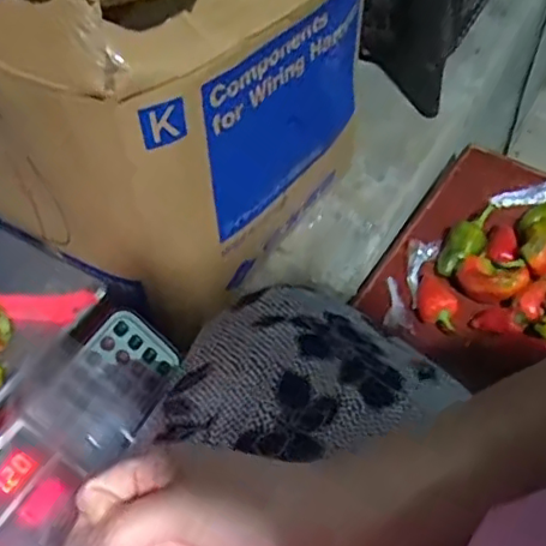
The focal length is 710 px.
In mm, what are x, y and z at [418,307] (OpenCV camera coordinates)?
(159, 39, 764)

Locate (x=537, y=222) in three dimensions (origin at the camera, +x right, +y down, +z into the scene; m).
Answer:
(0.293, -0.055, 0.776)

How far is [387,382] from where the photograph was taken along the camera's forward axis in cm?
49.7

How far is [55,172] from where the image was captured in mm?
576

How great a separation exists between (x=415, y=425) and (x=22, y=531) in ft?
1.09

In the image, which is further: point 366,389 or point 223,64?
point 223,64

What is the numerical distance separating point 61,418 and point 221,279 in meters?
0.19

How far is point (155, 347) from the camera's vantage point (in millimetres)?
665

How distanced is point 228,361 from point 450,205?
0.47 meters

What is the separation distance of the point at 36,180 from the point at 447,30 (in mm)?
576

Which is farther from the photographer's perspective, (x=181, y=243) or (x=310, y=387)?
(x=181, y=243)

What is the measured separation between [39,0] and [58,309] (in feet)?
0.81

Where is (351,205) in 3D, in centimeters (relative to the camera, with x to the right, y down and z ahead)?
(9.5, -8.0, 86.0)

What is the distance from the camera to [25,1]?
48.5 cm

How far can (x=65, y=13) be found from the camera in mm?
475

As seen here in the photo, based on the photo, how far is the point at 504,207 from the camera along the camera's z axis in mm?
865

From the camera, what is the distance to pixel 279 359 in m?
0.50

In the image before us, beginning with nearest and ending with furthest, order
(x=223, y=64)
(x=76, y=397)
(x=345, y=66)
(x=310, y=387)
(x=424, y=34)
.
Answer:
1. (x=310, y=387)
2. (x=223, y=64)
3. (x=76, y=397)
4. (x=345, y=66)
5. (x=424, y=34)

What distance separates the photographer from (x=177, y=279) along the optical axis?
2.111ft

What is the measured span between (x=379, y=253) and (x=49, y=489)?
0.45 m

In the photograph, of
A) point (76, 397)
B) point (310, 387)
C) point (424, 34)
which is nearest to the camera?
point (310, 387)

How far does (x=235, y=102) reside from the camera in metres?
0.58

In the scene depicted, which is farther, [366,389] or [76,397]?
[76,397]
